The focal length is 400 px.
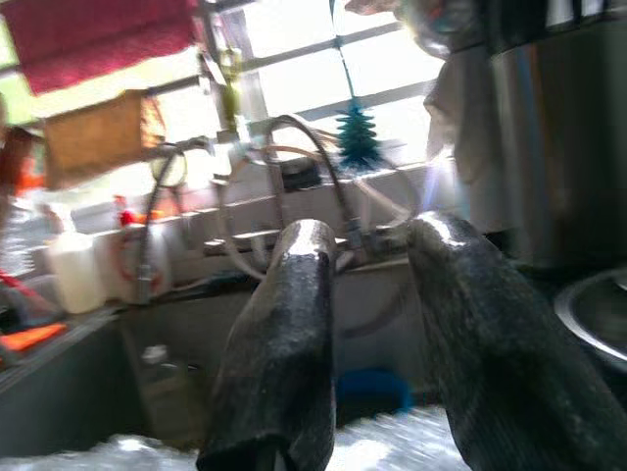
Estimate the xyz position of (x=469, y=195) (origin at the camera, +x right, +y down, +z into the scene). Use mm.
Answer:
(199, -41, 478)

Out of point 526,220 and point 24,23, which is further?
point 24,23

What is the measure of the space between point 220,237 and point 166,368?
225mm

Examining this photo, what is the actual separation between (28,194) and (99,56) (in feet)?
0.968

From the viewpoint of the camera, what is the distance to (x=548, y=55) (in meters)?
0.353

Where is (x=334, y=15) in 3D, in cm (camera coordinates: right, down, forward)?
(3.3, -30.4, 54.1)

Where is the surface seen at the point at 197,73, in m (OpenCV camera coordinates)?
(-0.195, -0.265, 0.650)

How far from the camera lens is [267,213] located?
2.164 ft

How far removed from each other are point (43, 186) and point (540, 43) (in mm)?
804

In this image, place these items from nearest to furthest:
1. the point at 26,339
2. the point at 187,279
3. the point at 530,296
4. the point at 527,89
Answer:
the point at 530,296 → the point at 527,89 → the point at 26,339 → the point at 187,279

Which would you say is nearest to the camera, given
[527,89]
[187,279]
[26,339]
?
[527,89]

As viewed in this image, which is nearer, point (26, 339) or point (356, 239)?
point (356, 239)

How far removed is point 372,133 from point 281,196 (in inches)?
8.47

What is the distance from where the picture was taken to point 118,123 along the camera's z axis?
2.234ft

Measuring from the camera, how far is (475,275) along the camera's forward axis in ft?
0.214

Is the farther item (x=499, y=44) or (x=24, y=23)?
(x=24, y=23)

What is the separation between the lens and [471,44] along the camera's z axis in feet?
1.509

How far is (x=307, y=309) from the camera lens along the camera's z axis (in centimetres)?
6.1

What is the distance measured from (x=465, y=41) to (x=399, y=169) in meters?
0.178

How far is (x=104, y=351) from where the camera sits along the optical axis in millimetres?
607

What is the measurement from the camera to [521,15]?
0.390 m

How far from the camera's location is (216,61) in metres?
0.614

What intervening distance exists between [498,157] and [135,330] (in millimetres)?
618
